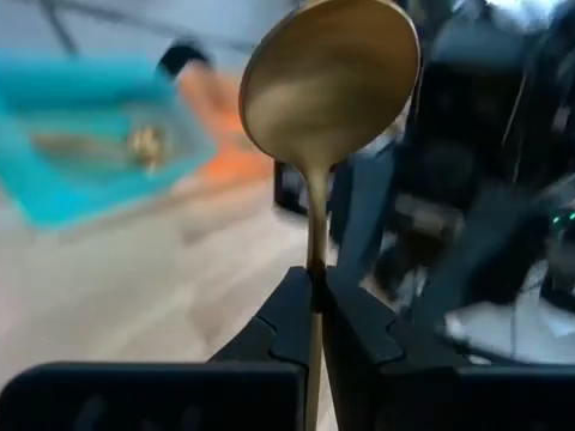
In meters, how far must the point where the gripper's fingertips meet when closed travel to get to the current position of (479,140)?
0.126

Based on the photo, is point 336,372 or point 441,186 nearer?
point 336,372

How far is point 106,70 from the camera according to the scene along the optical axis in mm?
369

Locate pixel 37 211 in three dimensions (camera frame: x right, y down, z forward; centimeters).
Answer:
(-18.5, -0.3, 28.3)

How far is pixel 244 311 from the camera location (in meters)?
0.402

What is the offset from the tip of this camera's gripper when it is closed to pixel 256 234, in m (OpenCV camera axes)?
(-0.047, 0.003, 0.380)

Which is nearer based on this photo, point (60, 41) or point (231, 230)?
point (231, 230)

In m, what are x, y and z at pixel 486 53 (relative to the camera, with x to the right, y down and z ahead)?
(0.088, -0.071, 0.171)

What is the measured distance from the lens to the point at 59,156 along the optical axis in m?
0.337

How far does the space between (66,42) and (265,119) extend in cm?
204.0

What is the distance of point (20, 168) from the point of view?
0.265 m

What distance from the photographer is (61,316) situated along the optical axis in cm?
27.3

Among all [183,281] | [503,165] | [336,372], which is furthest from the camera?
[183,281]

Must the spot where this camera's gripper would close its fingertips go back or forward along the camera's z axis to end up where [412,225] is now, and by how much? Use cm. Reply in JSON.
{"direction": "forward", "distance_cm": 9.5}

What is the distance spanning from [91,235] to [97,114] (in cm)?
14.6

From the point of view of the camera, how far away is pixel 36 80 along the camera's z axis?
1.046 ft

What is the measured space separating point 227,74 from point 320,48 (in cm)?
46.3

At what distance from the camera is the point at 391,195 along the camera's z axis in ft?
0.607

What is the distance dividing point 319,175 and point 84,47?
82.31 inches

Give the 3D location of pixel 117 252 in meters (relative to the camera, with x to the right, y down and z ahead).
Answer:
(-0.147, 0.032, 0.334)

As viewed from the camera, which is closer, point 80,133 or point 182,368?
point 182,368

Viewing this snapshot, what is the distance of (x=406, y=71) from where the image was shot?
0.099m

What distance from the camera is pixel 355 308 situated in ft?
0.257

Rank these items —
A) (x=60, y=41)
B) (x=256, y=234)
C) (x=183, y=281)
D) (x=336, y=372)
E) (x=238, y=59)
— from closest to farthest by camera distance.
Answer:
(x=336, y=372) < (x=183, y=281) < (x=256, y=234) < (x=60, y=41) < (x=238, y=59)

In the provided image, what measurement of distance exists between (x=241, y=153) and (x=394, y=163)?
0.948 ft

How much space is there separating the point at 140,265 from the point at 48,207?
0.310 feet

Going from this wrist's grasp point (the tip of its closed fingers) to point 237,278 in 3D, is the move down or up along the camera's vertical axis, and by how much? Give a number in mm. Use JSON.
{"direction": "down", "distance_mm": 48}
